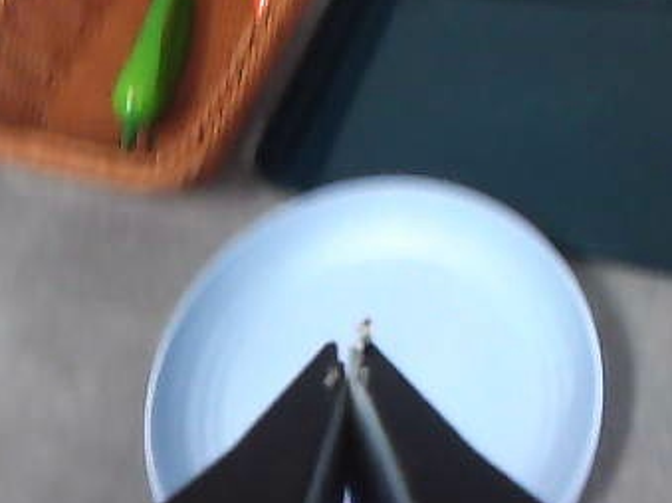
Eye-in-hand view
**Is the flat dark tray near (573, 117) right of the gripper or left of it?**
right

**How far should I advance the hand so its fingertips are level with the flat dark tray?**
31.8 cm

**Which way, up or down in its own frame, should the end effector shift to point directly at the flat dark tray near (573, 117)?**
down

